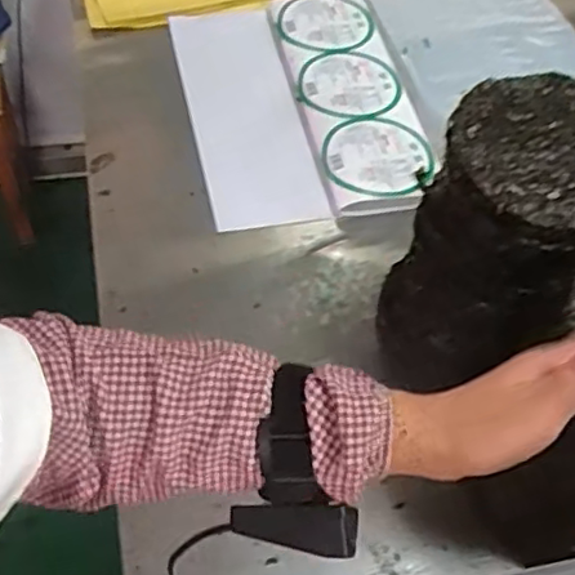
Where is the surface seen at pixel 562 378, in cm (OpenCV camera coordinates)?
(13.7, 4.6, 38.7)

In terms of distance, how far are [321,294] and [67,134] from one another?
1.131 metres

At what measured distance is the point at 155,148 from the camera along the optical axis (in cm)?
117.4

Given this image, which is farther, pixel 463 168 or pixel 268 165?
pixel 268 165

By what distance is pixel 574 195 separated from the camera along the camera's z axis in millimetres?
737

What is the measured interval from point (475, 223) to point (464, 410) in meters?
0.385

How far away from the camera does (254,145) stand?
1265 millimetres

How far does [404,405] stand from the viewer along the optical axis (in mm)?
414

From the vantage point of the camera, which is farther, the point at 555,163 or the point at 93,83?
the point at 93,83

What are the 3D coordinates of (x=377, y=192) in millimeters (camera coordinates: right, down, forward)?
(128, -136, 1099)

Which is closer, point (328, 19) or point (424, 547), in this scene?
point (424, 547)

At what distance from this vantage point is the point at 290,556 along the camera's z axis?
0.789 metres

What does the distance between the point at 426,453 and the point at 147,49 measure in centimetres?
110.3

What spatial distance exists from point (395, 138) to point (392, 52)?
25.3cm

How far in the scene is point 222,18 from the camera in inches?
52.88

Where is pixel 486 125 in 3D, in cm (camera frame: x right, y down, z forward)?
(19.8, -16.2, 77.5)

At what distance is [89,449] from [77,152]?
1.610 m

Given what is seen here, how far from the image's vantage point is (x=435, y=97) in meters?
1.372

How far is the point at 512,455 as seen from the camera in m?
0.397

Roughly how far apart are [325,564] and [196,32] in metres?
0.946

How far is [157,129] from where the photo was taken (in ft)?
3.993

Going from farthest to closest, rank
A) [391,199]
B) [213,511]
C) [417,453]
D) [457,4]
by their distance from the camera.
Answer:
[457,4] → [391,199] → [213,511] → [417,453]

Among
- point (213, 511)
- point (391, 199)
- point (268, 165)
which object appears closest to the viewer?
point (213, 511)
